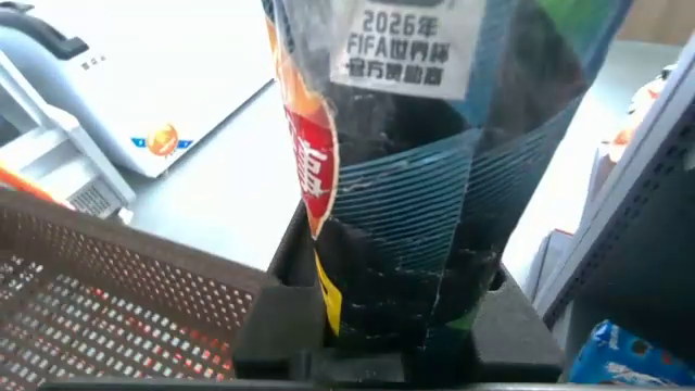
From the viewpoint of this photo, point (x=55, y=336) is 13.0in away.
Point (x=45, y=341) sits 12.8in from the camera.
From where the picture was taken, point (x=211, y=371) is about 11.5in away.
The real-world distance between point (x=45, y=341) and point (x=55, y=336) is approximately 0.3in.
